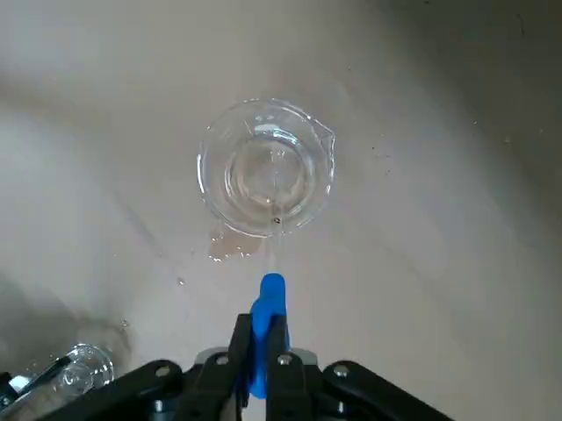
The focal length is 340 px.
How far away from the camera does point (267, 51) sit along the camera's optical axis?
33.7 centimetres

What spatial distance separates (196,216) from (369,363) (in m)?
0.235

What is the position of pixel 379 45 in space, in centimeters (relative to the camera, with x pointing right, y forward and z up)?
(9.8, 33.8, 16.7)

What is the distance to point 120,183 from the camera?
13.43 inches

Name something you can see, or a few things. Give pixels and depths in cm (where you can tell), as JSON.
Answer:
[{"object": "beaker", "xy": [268, 166]}, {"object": "pipette", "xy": [275, 251], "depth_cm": 34.6}]

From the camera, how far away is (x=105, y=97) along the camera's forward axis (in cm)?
33.8

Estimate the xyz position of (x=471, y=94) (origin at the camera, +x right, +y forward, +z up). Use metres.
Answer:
(0.191, 0.341, 0.119)

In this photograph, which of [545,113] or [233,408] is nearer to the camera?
[233,408]

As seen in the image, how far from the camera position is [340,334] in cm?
35.0

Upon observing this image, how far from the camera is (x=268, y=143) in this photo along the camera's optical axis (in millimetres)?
338

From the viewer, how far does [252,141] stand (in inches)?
13.34

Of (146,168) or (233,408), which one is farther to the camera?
(146,168)

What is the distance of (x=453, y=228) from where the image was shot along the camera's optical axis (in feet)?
1.136

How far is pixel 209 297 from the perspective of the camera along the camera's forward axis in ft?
1.140

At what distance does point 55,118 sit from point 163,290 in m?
0.204

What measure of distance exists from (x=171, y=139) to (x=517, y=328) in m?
0.406

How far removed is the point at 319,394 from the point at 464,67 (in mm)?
358
